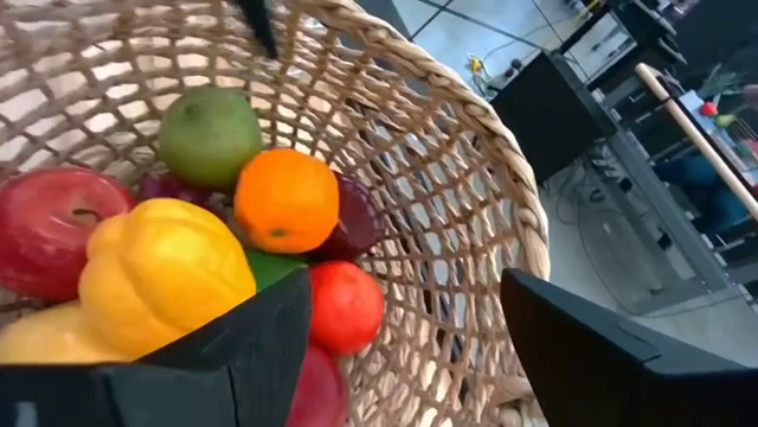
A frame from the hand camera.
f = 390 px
Q: Holding the gripper still, which way must the yellow pepper @ [167, 276] be shifted, left or right as the camera sees it, to end up at the gripper?
A: Right
Q: With pixel x growing to the right, is the gripper's x-coordinate smaller or larger than the yellow pepper @ [167, 276]'s in the camera image?
A: Larger
Q: Suppose the lens faces south horizontally: is the red fruit @ [59, 199] more to the east or west of the image centre?
A: East
